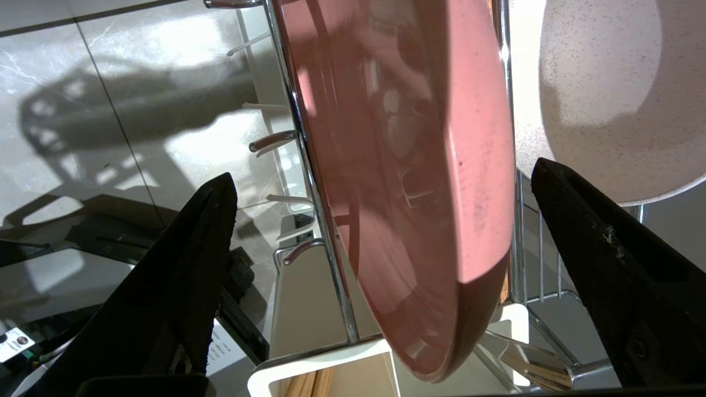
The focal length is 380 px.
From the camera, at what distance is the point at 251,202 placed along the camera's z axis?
30.12 inches

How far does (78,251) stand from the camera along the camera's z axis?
52.0 cm

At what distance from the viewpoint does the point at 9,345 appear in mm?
578

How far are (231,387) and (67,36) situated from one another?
640mm

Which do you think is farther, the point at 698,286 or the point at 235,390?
the point at 235,390

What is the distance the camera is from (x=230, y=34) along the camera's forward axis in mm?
661

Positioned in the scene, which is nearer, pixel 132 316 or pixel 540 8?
pixel 132 316

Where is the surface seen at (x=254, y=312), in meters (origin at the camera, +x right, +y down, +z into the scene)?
(-0.206, 0.237, 0.798)

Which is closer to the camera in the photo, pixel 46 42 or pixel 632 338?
pixel 632 338

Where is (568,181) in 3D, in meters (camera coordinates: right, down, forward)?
(0.059, -0.005, 0.102)

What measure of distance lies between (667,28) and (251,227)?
0.71 meters

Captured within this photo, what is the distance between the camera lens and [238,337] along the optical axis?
582mm

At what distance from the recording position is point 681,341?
0.218 ft

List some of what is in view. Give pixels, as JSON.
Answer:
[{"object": "large flat pale-pink oval plate", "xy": [408, 131]}]

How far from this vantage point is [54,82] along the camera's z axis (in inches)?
26.28

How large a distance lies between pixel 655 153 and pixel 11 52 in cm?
88.3

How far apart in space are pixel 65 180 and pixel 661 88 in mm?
869

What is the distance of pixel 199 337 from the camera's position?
0.289ft
